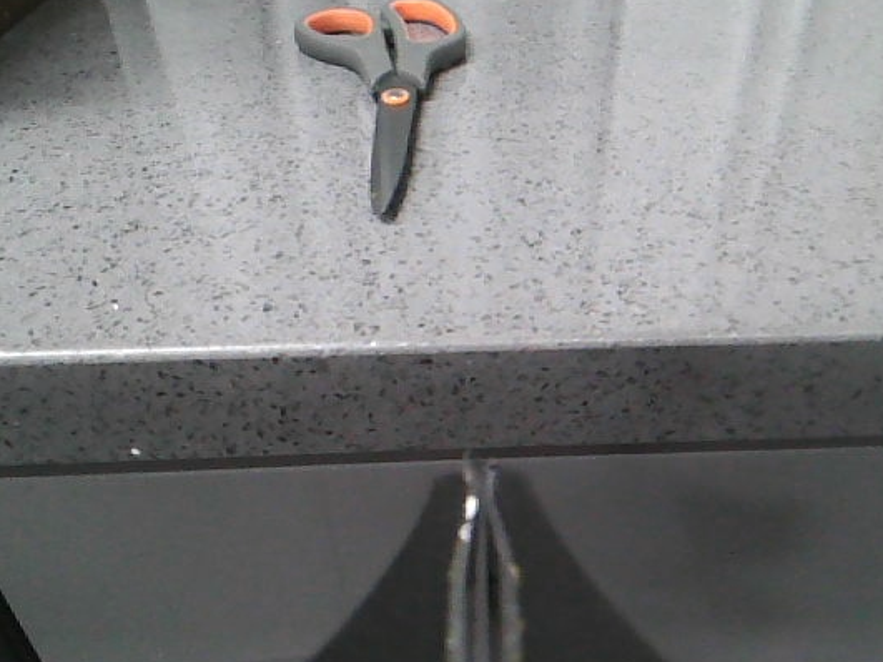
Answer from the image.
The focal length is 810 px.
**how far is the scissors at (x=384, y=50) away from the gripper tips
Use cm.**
28.4 cm

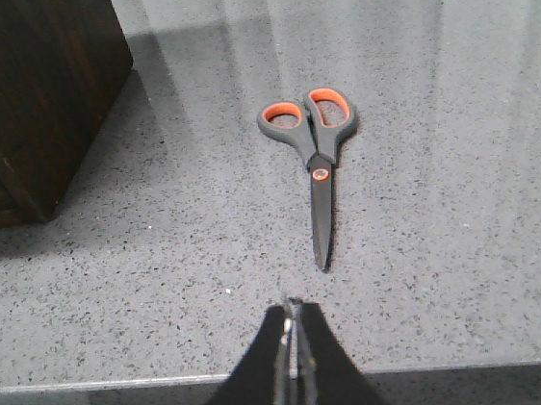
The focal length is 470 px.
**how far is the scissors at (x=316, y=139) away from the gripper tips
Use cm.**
26.0 cm

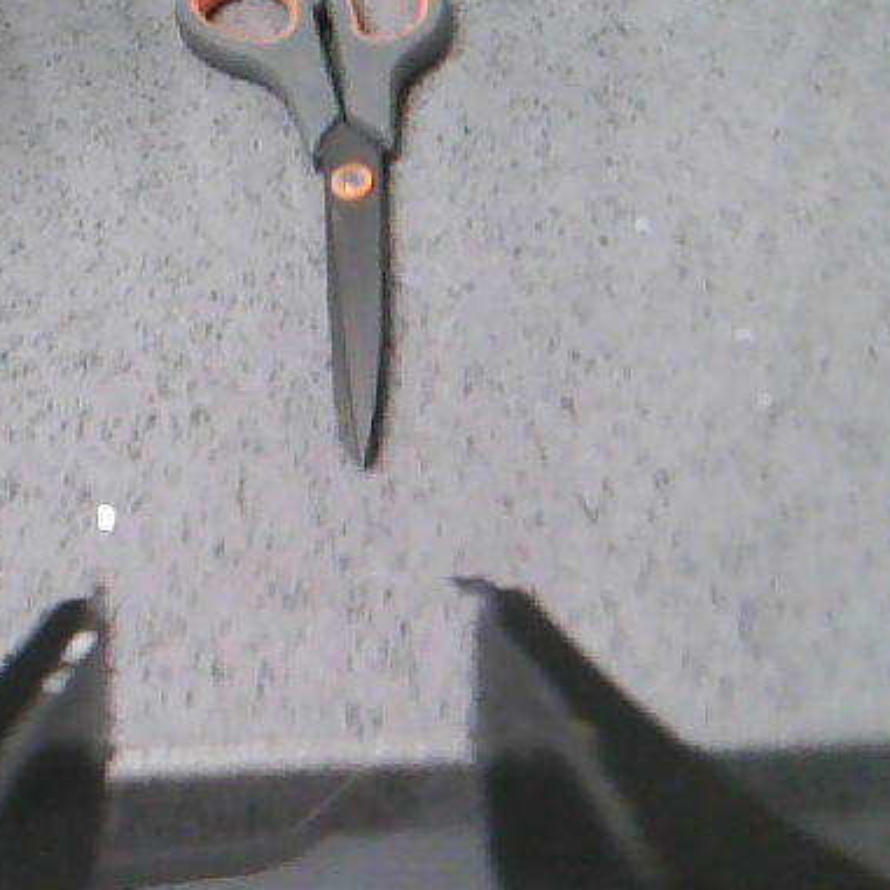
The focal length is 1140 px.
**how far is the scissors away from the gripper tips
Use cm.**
23.2 cm

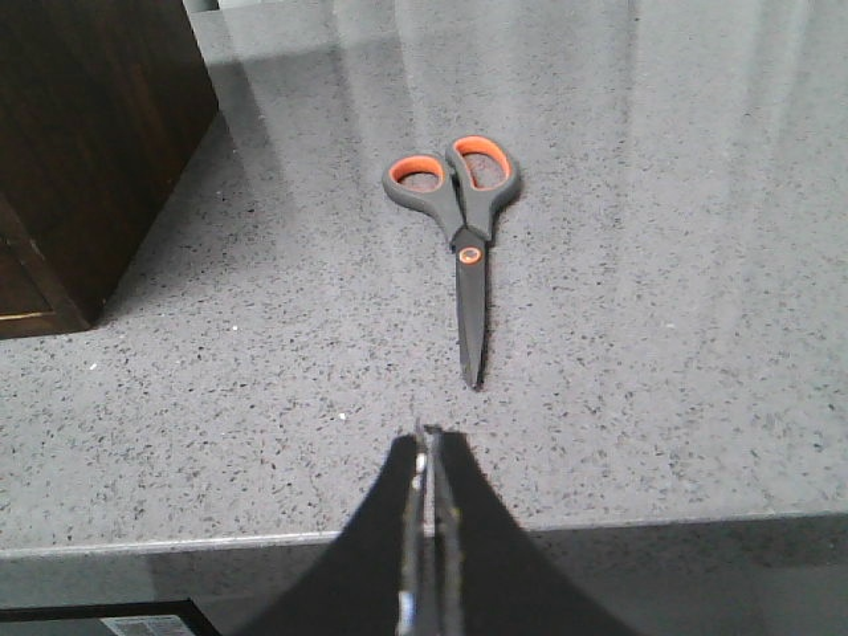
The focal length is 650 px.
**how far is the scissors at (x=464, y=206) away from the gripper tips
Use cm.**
25.5 cm

